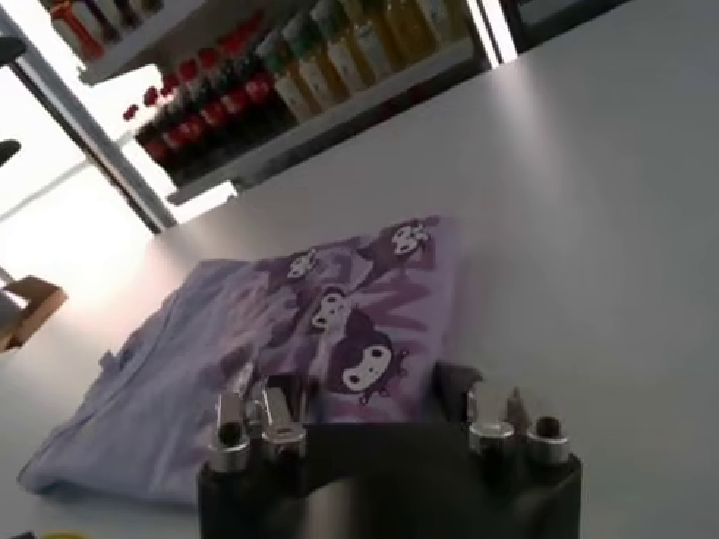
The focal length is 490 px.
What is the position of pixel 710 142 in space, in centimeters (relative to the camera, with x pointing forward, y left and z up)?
(26.1, -19.1, 6.9)

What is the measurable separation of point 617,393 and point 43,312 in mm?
2915

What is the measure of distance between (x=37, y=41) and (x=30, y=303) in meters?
1.551

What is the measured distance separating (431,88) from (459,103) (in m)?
0.784

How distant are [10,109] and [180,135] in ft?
4.613

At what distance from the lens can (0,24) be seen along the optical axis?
179.4 cm

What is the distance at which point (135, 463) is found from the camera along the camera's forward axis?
0.285 m

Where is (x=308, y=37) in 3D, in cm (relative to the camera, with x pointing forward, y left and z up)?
(105.9, 11.1, 50.4)

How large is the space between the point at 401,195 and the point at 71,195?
2.412 m

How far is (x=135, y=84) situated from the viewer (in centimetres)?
170.0

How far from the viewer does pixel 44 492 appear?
1.146ft

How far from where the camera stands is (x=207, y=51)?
1259 millimetres

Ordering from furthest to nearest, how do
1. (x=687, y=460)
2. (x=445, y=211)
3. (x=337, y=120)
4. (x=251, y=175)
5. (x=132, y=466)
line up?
(x=251, y=175), (x=337, y=120), (x=445, y=211), (x=132, y=466), (x=687, y=460)

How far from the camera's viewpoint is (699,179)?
0.247m

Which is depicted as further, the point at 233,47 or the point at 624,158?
the point at 233,47

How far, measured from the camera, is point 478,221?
32.1cm

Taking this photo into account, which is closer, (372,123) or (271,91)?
(271,91)

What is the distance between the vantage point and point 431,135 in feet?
1.555

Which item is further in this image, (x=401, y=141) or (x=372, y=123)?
(x=372, y=123)

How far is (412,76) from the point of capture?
3.339 ft

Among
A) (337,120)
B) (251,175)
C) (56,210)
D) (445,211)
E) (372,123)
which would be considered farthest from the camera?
(56,210)

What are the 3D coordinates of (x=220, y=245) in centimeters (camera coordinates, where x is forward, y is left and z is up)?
(55.4, 15.9, 2.7)

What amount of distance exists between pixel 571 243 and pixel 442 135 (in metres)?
0.232
